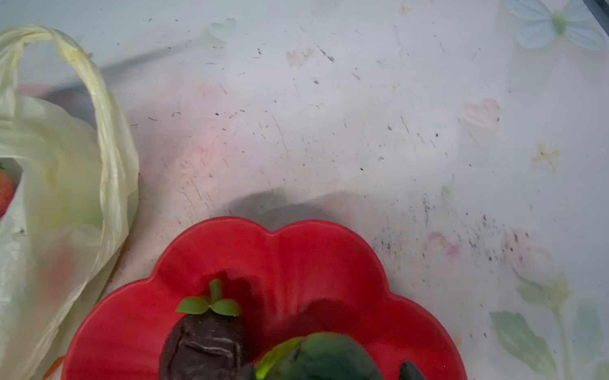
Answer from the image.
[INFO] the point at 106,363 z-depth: 0.187 m
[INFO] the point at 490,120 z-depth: 0.256 m
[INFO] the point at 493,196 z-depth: 0.228 m
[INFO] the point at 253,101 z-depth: 0.304 m
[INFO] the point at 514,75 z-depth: 0.272 m
